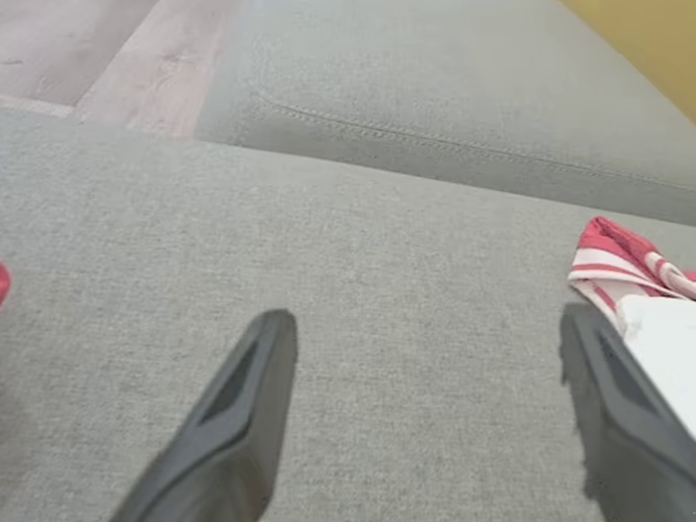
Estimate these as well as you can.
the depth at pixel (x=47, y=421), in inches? About 8.4 in from the camera.
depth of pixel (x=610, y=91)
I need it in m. Its depth is about 0.713 m.
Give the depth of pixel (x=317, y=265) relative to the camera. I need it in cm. 30.4 cm or so.
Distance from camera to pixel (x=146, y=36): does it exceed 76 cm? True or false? True.
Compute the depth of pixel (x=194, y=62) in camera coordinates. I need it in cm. It's 148.5 cm away.
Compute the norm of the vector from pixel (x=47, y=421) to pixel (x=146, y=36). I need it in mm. I'd say 1483 mm.
